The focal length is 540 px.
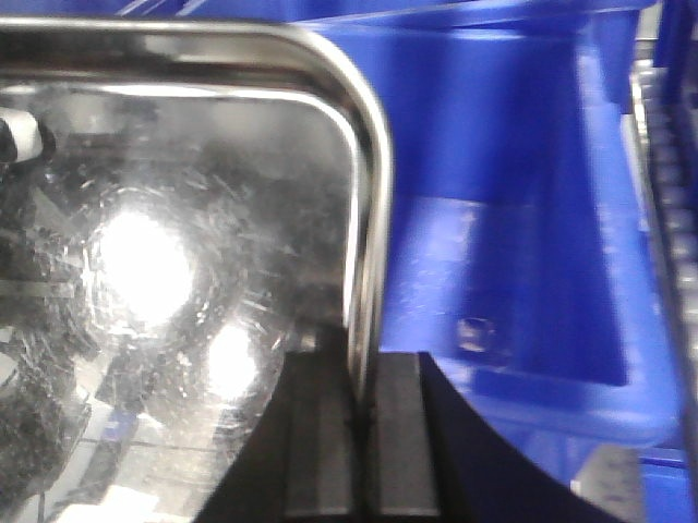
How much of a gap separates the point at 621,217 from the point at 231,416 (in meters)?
0.22

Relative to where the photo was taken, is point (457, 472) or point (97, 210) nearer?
point (457, 472)

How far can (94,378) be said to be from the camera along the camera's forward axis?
16.2 centimetres

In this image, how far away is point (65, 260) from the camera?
165 mm

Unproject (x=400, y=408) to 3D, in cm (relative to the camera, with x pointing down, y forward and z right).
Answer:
(3.1, 10.2, 1.0)

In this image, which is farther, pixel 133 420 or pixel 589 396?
pixel 589 396

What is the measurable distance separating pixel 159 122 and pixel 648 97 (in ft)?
2.18

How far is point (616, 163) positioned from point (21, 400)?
0.991ft

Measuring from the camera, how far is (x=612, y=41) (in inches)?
17.57

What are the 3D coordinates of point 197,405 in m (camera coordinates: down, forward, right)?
(0.046, 0.155, -0.043)

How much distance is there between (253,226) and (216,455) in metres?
0.07

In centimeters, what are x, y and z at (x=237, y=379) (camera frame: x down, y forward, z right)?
(3.9, 15.5, -3.2)

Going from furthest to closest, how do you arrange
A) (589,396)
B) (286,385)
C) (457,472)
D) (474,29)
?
(474,29) > (589,396) > (286,385) > (457,472)

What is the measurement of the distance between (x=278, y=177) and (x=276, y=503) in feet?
0.32

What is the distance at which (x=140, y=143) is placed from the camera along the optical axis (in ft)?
0.55

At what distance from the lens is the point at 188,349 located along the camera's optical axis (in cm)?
15.8

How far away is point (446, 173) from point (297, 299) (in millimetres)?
423

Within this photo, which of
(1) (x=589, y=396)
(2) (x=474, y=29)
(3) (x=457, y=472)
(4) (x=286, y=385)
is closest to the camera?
(3) (x=457, y=472)

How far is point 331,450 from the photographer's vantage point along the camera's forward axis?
0.09 meters

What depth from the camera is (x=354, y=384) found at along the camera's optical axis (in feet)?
0.35

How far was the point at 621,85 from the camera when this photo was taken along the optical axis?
0.47 meters

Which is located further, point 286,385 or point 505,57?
point 505,57

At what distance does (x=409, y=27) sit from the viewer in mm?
472
